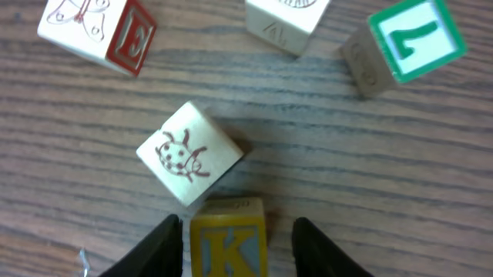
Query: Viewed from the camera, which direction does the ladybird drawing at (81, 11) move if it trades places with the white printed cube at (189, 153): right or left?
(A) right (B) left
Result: A
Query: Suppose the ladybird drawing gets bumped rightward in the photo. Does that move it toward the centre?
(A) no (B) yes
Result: B
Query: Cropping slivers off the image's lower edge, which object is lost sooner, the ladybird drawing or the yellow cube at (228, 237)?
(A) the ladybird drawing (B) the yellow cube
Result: B
